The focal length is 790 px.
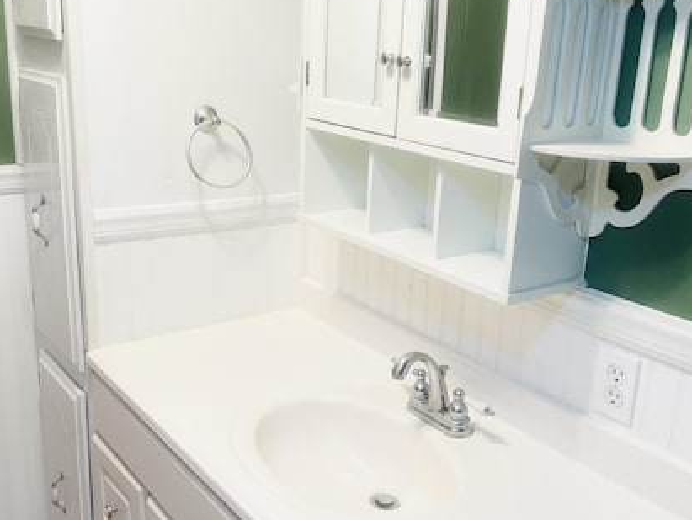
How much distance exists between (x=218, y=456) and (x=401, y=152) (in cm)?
64

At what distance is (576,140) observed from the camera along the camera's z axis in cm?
118

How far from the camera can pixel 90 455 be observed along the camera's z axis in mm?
1835

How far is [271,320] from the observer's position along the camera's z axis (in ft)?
6.27

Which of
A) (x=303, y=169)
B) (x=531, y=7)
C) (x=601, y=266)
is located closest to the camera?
(x=531, y=7)

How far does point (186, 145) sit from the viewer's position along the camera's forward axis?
1697mm

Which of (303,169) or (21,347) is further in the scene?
(21,347)

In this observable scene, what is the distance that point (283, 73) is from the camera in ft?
5.84

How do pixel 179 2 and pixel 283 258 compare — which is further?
pixel 283 258

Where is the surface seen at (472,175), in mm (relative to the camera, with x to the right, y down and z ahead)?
(217, -145, 1369)

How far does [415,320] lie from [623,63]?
67 cm

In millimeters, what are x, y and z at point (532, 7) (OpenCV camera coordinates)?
(254, -343, 1084)

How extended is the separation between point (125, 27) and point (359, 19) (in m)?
0.48

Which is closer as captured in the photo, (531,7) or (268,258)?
(531,7)

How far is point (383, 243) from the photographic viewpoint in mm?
1447

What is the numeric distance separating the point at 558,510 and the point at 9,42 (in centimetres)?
158

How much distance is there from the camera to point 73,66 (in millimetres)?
1535

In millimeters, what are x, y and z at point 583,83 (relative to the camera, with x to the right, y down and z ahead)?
(347, -258, 1165)

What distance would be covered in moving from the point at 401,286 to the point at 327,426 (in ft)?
1.09

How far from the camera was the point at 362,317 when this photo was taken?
1.77 m

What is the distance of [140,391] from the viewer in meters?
1.53

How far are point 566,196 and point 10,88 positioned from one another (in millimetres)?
1368

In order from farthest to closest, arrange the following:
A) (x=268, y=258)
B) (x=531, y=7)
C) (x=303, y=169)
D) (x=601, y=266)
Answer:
1. (x=268, y=258)
2. (x=303, y=169)
3. (x=601, y=266)
4. (x=531, y=7)
